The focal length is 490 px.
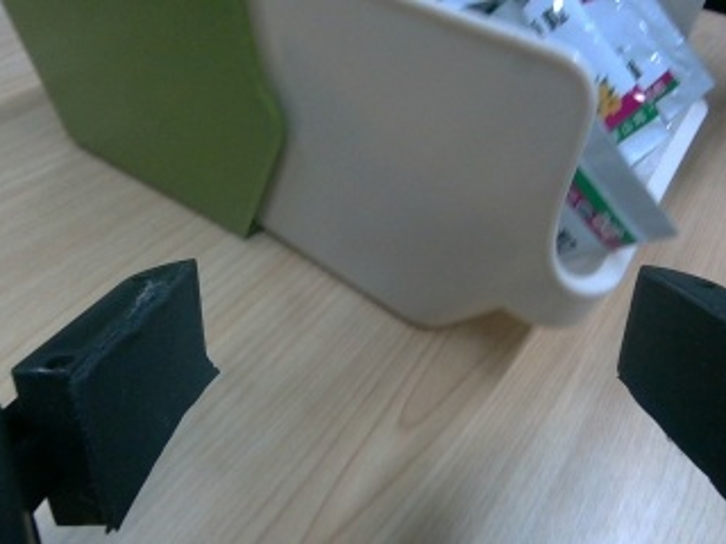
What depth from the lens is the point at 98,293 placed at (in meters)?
0.191

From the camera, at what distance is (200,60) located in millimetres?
150

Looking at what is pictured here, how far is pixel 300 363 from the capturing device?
0.173 meters

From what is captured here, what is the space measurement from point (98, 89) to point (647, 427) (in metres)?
0.241

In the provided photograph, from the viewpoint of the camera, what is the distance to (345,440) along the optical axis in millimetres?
156

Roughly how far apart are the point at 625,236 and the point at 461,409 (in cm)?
7.5

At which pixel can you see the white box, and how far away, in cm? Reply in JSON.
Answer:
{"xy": [432, 171], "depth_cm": 12.9}

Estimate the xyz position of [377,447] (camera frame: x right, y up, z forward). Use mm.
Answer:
(5, -56, 155)

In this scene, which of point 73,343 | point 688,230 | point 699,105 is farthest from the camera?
point 688,230

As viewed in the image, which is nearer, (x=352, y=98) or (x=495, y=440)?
(x=352, y=98)

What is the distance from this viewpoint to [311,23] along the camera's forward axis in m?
0.121

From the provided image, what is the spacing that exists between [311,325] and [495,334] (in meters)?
0.069

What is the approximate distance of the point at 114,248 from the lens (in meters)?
0.206

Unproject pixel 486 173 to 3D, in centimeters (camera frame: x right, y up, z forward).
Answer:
(3.0, 2.4, 11.7)

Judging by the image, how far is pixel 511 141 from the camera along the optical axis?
4.22 inches

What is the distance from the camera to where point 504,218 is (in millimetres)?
123

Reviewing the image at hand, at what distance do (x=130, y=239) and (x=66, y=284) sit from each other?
3.0 centimetres

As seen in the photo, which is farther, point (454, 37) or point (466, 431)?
point (466, 431)
